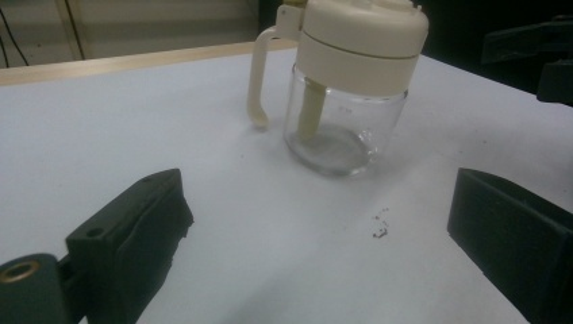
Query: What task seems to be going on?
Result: Reaching for a clear container
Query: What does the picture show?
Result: A clear container with a cream lid and handle stands on a white table, with dark gripper fingers in the foreground.
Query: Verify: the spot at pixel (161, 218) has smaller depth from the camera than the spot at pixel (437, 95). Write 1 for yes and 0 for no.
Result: 1
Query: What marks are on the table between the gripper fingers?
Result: Small dark specks
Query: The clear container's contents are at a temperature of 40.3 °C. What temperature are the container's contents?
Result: The container's contents are at 40.3 °C.
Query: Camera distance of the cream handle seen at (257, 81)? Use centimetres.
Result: 23.0 cm from the camera.
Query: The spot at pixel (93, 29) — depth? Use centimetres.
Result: 119.4 cm, roughly.
